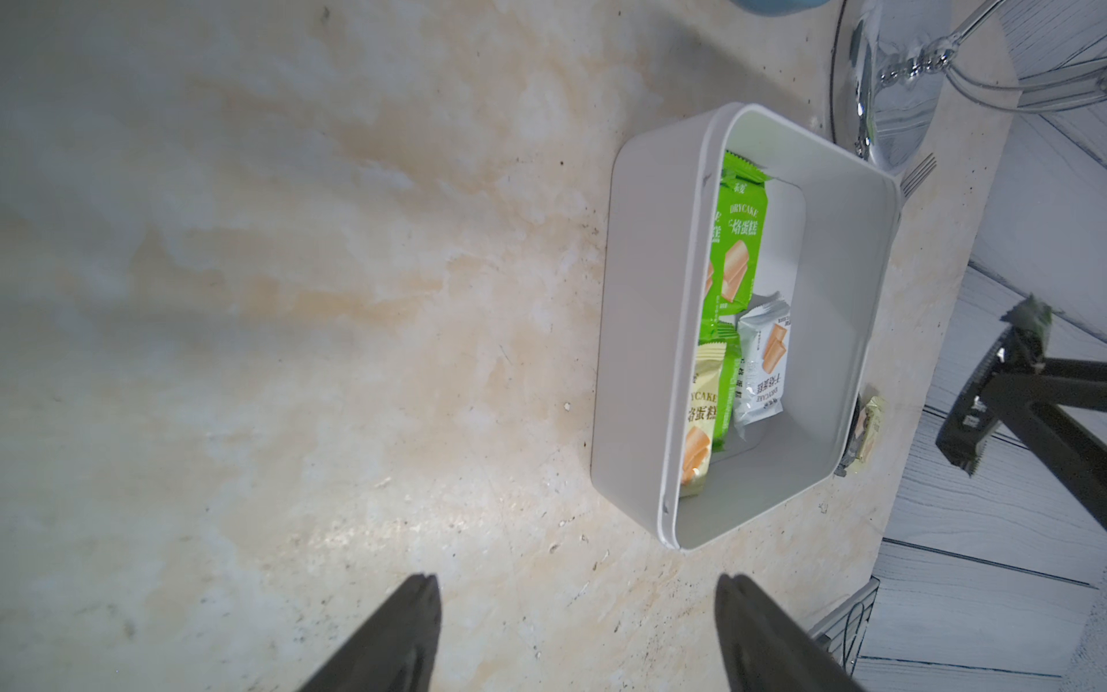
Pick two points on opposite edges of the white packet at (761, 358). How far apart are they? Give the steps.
Actual size ~ 7.6 cm
Edge pixels: (759, 419), (764, 304)
Size in pixels = sqrt((764 - 759)**2 + (419 - 304)**2) = 115 px
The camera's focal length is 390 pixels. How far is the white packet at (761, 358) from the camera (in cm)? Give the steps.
Distance from the camera = focal length * actual size / size in pixels = 390 * 7.6 / 115 = 25.8 cm
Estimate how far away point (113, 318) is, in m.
0.104
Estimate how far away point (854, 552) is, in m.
0.546
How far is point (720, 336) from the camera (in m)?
0.229
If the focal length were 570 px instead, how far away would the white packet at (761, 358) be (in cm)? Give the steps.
Distance from the camera = focal length * actual size / size in pixels = 570 * 7.6 / 115 = 37.7 cm
